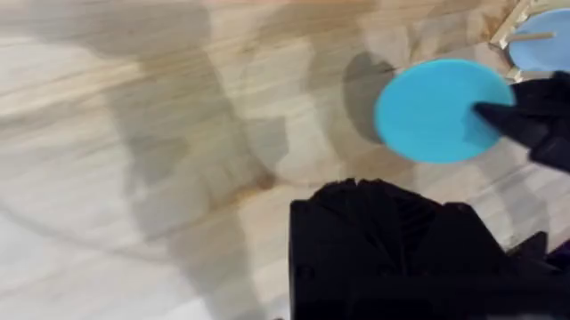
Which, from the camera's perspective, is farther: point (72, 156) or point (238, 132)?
point (238, 132)

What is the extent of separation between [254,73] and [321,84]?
0.077m

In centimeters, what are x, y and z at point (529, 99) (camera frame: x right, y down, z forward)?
(20.6, -5.4, 27.0)

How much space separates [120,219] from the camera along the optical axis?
29.7 cm

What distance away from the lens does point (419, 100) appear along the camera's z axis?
0.972 feet

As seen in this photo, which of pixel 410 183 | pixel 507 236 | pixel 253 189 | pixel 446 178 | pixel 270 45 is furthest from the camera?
pixel 507 236

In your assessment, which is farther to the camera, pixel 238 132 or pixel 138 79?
pixel 238 132

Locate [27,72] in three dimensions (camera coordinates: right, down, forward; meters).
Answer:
(-0.191, -0.068, 0.242)

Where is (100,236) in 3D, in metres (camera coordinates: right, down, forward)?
(-0.165, 0.066, 0.293)

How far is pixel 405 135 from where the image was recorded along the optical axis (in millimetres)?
322

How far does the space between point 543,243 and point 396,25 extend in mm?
535

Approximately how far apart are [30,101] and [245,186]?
193mm

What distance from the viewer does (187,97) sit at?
29.5 centimetres

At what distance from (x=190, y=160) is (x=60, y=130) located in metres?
0.106

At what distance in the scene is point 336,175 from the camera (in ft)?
1.277

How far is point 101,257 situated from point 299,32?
286 millimetres

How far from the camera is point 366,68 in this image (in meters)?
0.371

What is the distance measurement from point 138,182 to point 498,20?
19.72 inches

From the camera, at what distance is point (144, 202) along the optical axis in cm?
30.2

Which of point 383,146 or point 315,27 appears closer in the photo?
point 315,27

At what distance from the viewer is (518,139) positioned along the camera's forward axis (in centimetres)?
26.2

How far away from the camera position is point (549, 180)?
1.964 ft

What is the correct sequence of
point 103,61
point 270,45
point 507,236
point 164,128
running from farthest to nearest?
1. point 507,236
2. point 270,45
3. point 164,128
4. point 103,61
